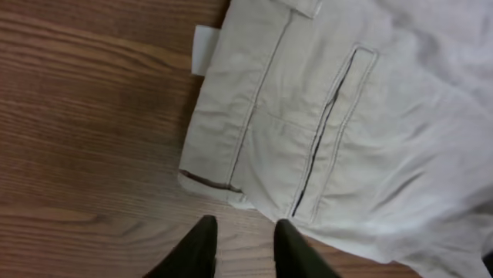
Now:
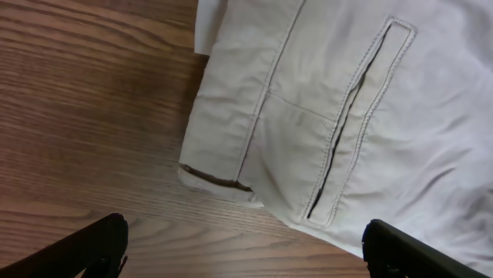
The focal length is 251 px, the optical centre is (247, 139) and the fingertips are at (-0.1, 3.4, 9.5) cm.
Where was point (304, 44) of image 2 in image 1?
[285, 66]
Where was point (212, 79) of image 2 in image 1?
[207, 97]
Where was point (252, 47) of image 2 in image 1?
[240, 70]
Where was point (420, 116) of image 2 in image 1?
[388, 126]
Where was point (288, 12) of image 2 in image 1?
[270, 41]
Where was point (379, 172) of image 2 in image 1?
[354, 175]
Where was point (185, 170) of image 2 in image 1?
[184, 174]
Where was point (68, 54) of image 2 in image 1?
[82, 75]
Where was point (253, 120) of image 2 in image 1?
[242, 131]
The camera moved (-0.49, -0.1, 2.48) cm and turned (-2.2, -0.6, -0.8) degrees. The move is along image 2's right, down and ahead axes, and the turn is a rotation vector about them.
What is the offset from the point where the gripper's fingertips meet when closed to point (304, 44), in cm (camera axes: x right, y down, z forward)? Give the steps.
In image 1: (285, 66)
Lens distortion: small
Without the rotation = (285, 66) rotated by (2.2, 0.6, 0.8) degrees = (289, 56)
Parallax in x = 289 − 304 = -15 px
Pixels from centre = 289 − 247 = 42 px
Depth = (focal length × move right − pixels from centre × move ahead) / parallax = (251 × (-0.49) − 42 × 2.48) / (-15) = (-122.99 − 104.16) / (-15) = -227.15 / (-15) = 15.1 cm
Right of the camera = (x − centre x) × depth / focal length = (304 − 247) × 15.1 / 251 = 3.4 cm
Down from the camera = (y − centre y) × depth / focal length = (44 − 139) × 15.1 / 251 = -5.7 cm
Offset = (right, down, depth) − fingertips = (3.4, -5.7, 15.1) − (-0.1, 3.4, 9.5) = (3.5, -9.1, 5.6) cm
If I closed now, would that point be between the fingertips? no
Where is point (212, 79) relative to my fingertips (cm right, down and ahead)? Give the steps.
In image 1: (207, 97)
Lens distortion: small
Without the rotation = (207, 97) rotated by (2.2, 0.6, 0.8) degrees = (210, 87)
Parallax in y = 87 − 79 = 8 px, too small to triangulate
Depth by eye ≈ 14.6 cm
Right of the camera = (x − centre x) × depth / focal length = (212 − 247) × 14.6 / 251 = -2.0 cm
Down from the camera = (y − centre y) × depth / focal length = (79 − 139) × 14.6 / 251 = -3.5 cm
Offset = (right, down, depth) − fingertips = (-2.0, -3.5, 14.6) − (-0.1, 3.4, 9.5) = (-1.9, -6.9, 5.1) cm
If I closed now, would that point be between the fingertips? no
